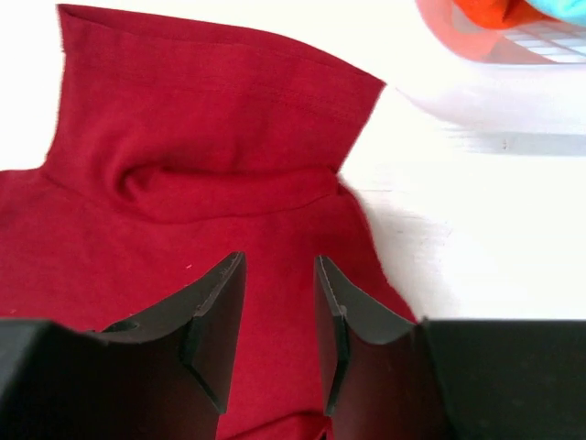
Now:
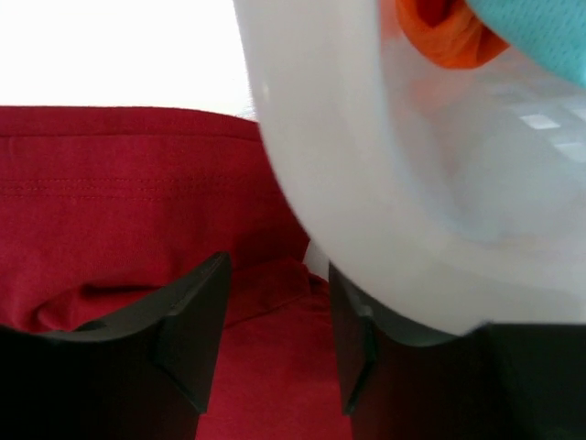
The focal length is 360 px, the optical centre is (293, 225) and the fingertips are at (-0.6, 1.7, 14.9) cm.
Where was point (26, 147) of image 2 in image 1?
[151, 45]
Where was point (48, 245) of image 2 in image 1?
[150, 120]
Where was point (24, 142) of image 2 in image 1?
[151, 41]
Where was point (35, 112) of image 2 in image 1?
[167, 20]
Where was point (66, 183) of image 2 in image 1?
[174, 76]
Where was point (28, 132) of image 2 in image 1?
[157, 34]
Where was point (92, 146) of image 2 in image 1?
[201, 50]
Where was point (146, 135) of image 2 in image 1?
[243, 47]
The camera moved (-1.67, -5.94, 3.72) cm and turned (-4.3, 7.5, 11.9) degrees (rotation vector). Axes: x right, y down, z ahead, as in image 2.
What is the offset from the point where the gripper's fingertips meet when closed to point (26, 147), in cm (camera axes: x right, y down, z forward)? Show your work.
In image 1: (151, 45)
Lens distortion: small
With the camera's turn undone = (151, 45) rotated by (4.3, -7.5, -11.9) degrees = (44, 38)
Disparity in y = 38 - 147 = -109 px
Pixels from centre = 38 - 225 = -187 px
Depth = (focal length · move down - pixels from centre · move ahead) / disparity = (360 · (-5.94) - (-187) · 3.72) / (-109) = (-2138.4 - (-695.64)) / (-109) = -1442.76 / (-109) = 13.2 cm
Right of the camera ≈ -10.0 cm
Down from the camera ≈ -2.9 cm
Offset = (right, down, depth) - fingertips = (-10.0, -2.9, 13.2) - (-0.6, 1.7, 14.9) = (-9.4, -4.6, -1.7) cm
Would the fingertips close on that exact spot? no
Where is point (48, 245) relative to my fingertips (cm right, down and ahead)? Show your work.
In image 1: (150, 120)
Lens distortion: small
With the camera's turn undone = (150, 120) rotated by (4.3, -7.5, -11.9) degrees = (64, 122)
Disparity in y = 122 - 245 = -123 px
Pixels from centre = 122 - 225 = -103 px
Depth = (focal length · move down - pixels from centre · move ahead) / disparity = (360 · (-5.94) - (-103) · 3.72) / (-123) = (-2138.4 - (-383.16)) / (-123) = -1755.24 / (-123) = 14.3 cm
Right of the camera ≈ -9.9 cm
Down from the camera ≈ 0.8 cm
Offset = (right, down, depth) - fingertips = (-9.9, 0.8, 14.3) - (-0.6, 1.7, 14.9) = (-9.3, -0.9, -0.6) cm
Would the fingertips close on that exact spot? no
